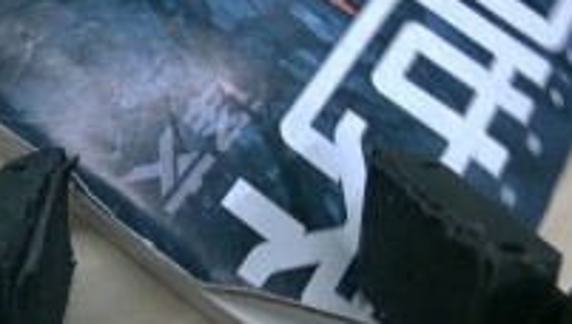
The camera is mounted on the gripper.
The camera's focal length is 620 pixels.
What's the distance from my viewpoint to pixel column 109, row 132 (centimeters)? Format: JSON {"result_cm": 9.8}
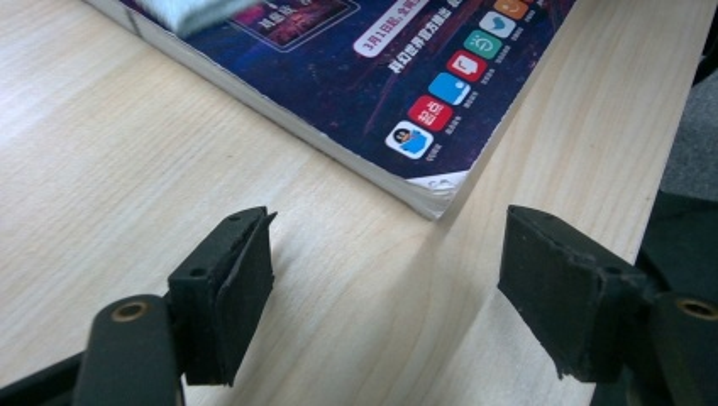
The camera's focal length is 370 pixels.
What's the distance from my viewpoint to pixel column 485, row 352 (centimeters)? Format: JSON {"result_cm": 10.4}
